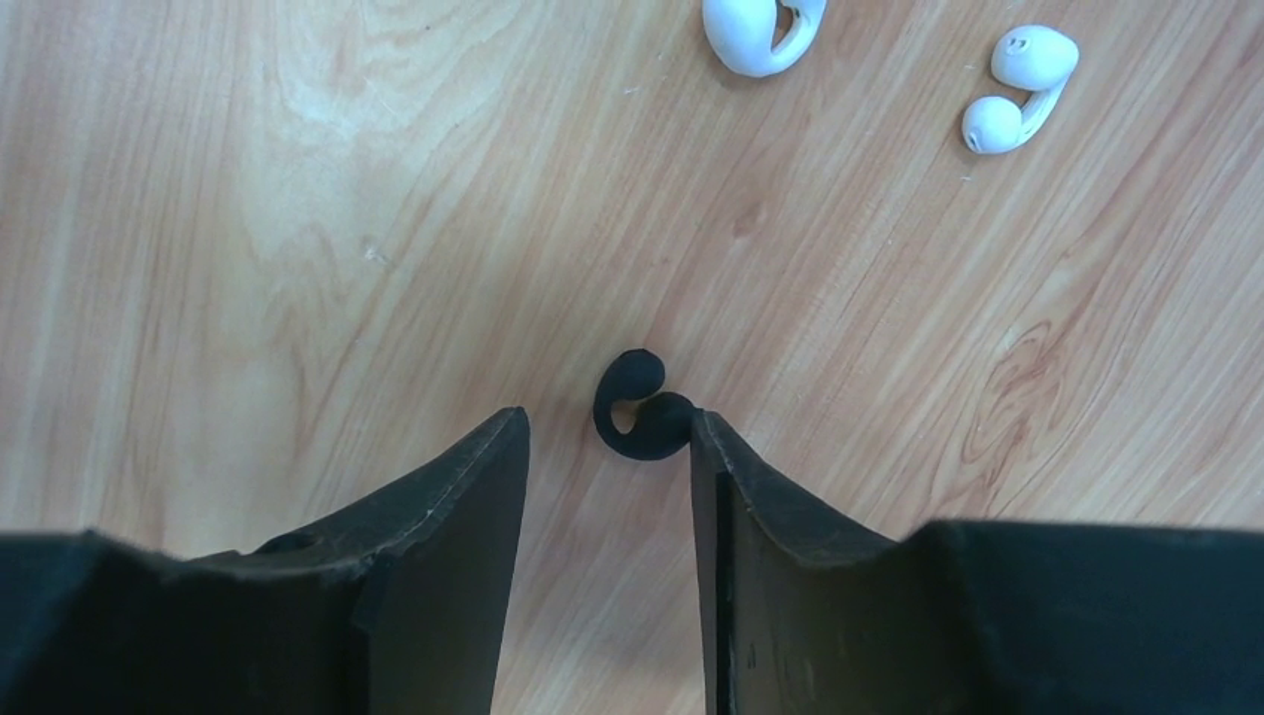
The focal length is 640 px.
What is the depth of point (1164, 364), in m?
0.196
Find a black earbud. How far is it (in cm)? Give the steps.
Pixel: (634, 379)
Edge pixels: (602, 437), (663, 392)
Size in pixels = sqrt((663 - 602)^2 + (437 - 392)^2) = 76 px
Real size: about 1.9 cm
Depth = focal length * real size / size in pixels = 640 * 1.9 / 76 = 16.0 cm
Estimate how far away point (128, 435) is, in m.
0.138
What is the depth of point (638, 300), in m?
0.152
